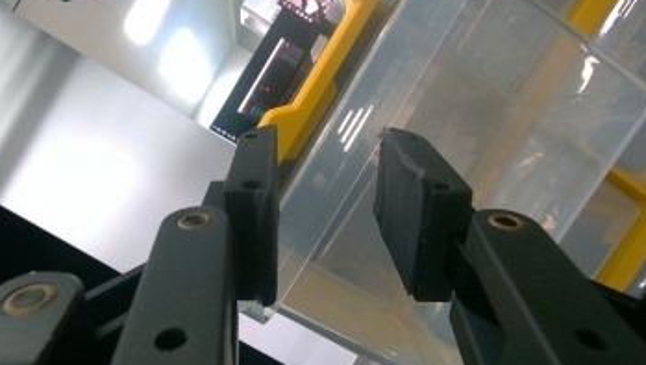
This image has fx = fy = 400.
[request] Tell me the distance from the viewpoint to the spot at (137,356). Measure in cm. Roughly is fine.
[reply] 5
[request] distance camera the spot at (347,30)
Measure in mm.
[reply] 175
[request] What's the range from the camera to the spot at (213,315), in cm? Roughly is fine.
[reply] 5
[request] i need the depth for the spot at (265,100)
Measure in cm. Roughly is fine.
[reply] 159
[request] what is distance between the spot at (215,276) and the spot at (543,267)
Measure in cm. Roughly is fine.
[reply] 5
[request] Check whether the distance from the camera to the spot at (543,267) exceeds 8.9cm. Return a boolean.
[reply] False
